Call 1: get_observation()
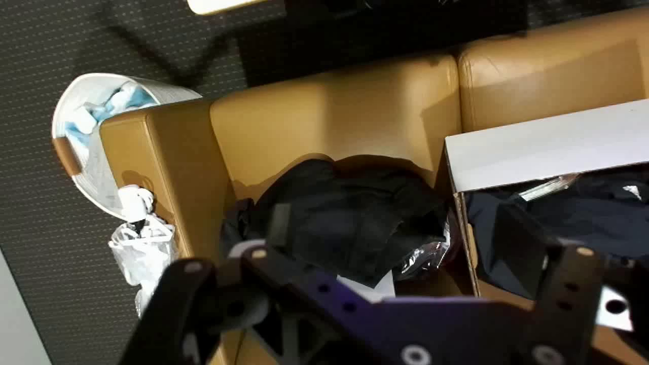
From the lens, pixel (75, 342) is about 5.6 feet away.
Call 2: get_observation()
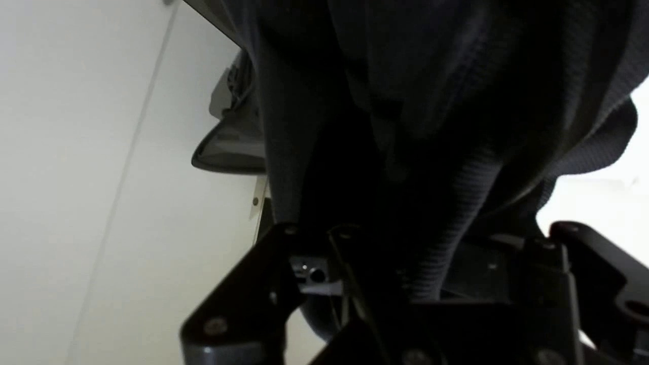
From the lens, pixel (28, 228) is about 3.7 feet away.
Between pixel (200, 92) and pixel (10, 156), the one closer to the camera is pixel (10, 156).
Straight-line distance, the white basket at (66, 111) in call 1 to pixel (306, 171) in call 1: 2.7 feet.
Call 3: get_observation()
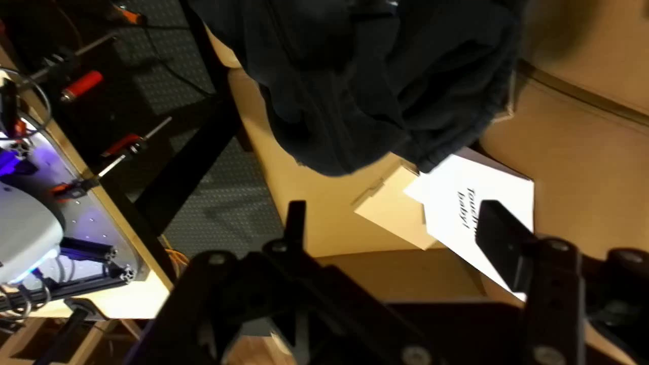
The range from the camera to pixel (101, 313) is 2.9 feet.
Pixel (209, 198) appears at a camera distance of 5.5 feet.
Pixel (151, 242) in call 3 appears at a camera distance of 2.5 feet.
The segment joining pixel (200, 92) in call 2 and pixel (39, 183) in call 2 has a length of 3.0 feet.
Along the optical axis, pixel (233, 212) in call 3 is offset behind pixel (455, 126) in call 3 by 4.1 feet.
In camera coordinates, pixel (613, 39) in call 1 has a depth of 2.5 feet.
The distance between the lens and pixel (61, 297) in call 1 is 5.4 feet.
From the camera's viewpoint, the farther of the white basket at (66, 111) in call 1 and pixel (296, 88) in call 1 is the white basket at (66, 111) in call 1.
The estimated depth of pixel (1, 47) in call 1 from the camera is 4.4 feet.
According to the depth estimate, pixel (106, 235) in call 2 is 4.4 feet from the camera.
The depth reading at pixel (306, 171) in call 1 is 2.7 feet.
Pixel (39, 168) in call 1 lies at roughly 4.8 feet from the camera.
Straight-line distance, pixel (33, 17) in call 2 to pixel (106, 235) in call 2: 2.6 feet.
